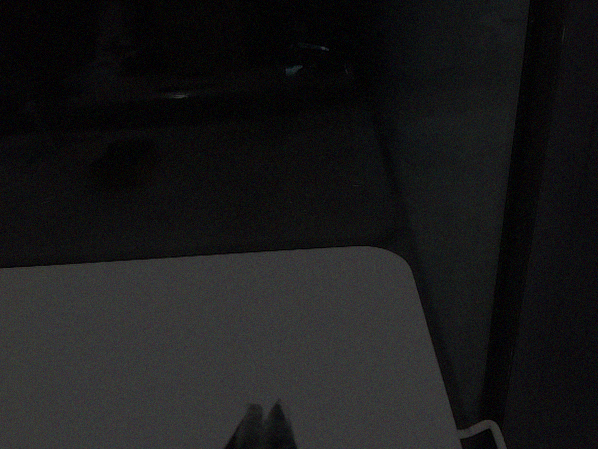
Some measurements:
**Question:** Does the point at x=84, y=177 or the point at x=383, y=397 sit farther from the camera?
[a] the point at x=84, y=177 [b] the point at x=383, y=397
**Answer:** a

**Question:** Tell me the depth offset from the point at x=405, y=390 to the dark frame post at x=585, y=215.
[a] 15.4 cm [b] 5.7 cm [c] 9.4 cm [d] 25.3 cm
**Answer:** c

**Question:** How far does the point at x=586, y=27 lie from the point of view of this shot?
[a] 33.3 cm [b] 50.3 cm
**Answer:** a

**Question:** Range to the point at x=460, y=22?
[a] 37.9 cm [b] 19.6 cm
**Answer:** a

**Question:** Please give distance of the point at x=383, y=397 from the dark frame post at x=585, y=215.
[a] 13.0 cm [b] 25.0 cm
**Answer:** b

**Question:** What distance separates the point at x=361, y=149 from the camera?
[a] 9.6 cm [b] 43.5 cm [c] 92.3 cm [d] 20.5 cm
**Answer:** b

